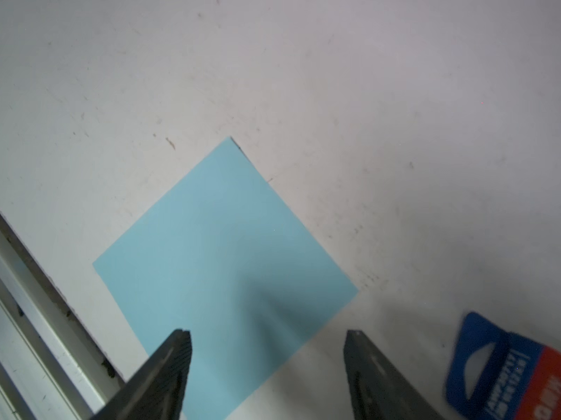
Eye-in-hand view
measured depth of pixel (212, 399): 13.2 centimetres
estimated 3D distance, pixel (212, 399) to pixel (426, 105): 20.6 centimetres
closer to viewer pixel (461, 399) vs pixel (426, 105): Pixel (461, 399)
lens-to-pixel (8, 215) distance: 15.4 centimetres
camera depth of pixel (321, 62): 16.0 centimetres
lens-to-pixel (345, 182) distance: 14.7 centimetres
pixel (398, 124) depth estimate: 15.1 centimetres
